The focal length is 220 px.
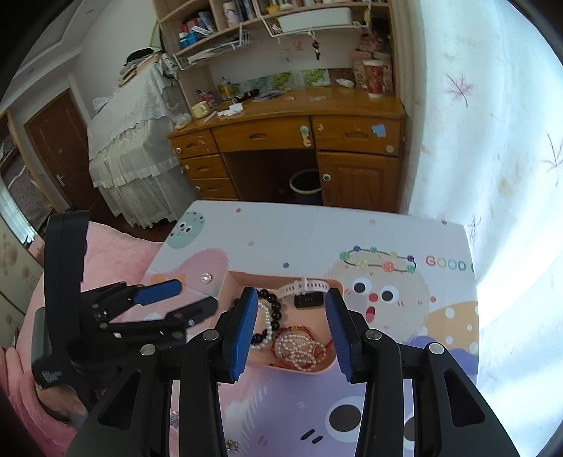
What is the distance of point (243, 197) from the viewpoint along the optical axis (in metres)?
1.240

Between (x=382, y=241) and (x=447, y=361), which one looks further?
(x=382, y=241)

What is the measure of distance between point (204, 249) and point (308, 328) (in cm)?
28.1

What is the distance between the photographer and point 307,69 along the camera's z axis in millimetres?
951

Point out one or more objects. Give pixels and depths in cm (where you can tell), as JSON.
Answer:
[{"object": "bin", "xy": [306, 185], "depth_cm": 120.6}, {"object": "pink tray", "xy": [239, 278], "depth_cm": 33.6}, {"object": "wooden desk", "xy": [289, 134], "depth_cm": 79.7}, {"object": "white watch", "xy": [306, 285], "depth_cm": 28.2}, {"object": "white curtain", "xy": [493, 141]}]

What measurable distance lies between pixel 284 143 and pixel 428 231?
69.0 centimetres

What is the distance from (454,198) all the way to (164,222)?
6.095 feet

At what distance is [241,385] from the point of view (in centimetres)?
25.9

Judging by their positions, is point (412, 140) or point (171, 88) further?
point (171, 88)

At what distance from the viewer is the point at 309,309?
0.316 m

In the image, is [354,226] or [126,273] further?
[126,273]

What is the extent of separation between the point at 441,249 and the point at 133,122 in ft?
5.356

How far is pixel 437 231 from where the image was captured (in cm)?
35.1

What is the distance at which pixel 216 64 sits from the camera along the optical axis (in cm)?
101.4

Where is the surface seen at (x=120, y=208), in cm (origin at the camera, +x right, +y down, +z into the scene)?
(-164.9, -32.3, 158.4)

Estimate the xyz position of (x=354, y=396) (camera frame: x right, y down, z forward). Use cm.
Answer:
(8.3, 20.5, 22.3)

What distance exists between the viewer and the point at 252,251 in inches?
16.22

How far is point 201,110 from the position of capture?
946mm
